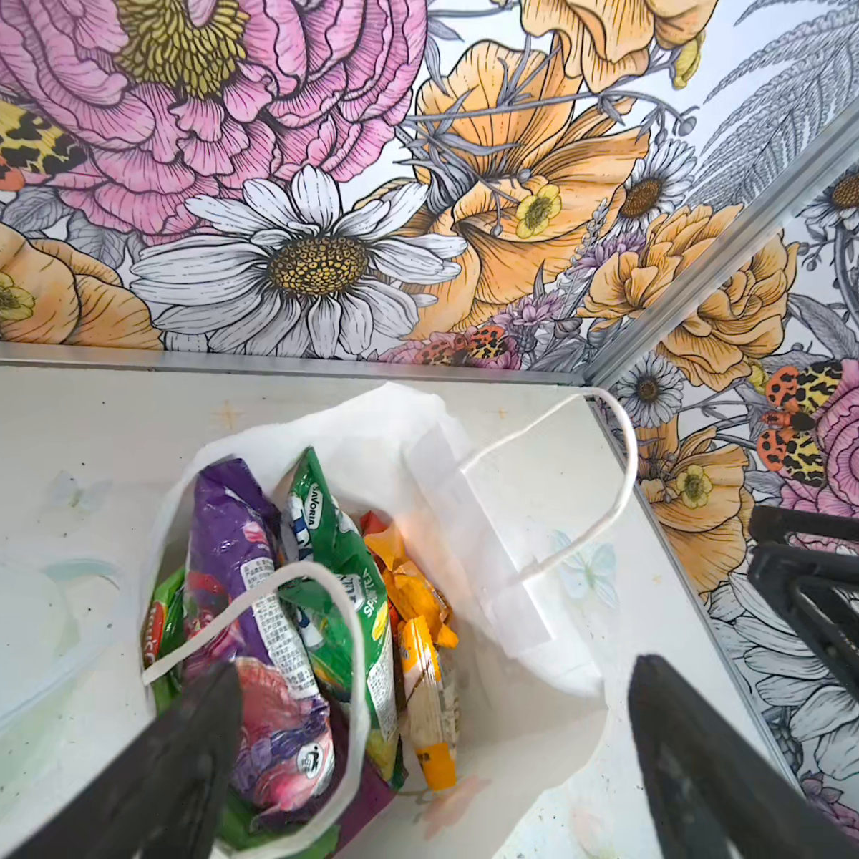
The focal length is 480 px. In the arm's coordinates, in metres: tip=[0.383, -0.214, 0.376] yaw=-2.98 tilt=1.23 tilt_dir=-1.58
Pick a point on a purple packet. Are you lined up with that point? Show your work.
Purple packet: at (282, 774)
Where the gripper would land, going straight down: (289, 776)
Error right in the picture ≈ -0.003 m
Error up in the picture ≈ 0.000 m
Picture right, in the arm's axes = (cos(yaw), sin(yaw)) = (cos(-2.98), sin(-2.98)) = (-0.987, -0.161)
Picture up, in the arm's axes = (-sin(yaw), cos(yaw)) = (0.161, -0.987)
Move = error right × picture right + error up × picture up = -0.003 × (-0.987, -0.161) + 0.000 × (0.161, -0.987) = (0.003, 0.000) m
New position = tip + move = (0.383, -0.214) + (0.003, 0.000) = (0.386, -0.214) m
Distance to move = √(0.003² + 0.000²) = 0.003 m
Lined up (within 0.02 m)? 0.003 < 0.02, so yes
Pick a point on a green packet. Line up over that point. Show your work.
Green packet: at (330, 541)
Where the gripper would land, going straight down: (289, 776)
Error right in the picture ≈ 0.006 m
Error up in the picture ≈ 0.096 m
Picture right, in the arm's axes = (cos(yaw), sin(yaw)) = (cos(-2.98), sin(-2.98)) = (-0.987, -0.161)
Picture up, in the arm's axes = (-sin(yaw), cos(yaw)) = (0.161, -0.987)
Move = error right × picture right + error up × picture up = 0.006 × (-0.987, -0.161) + 0.096 × (0.161, -0.987) = (0.010, -0.096) m
New position = tip + move = (0.383, -0.214) + (0.010, -0.096) = (0.393, -0.310) m
Distance to move = √(0.010² + (-0.096)²) = 0.097 m
Lined up to begin with (within 0.02 m)? 0.097 ≥ 0.02, so no
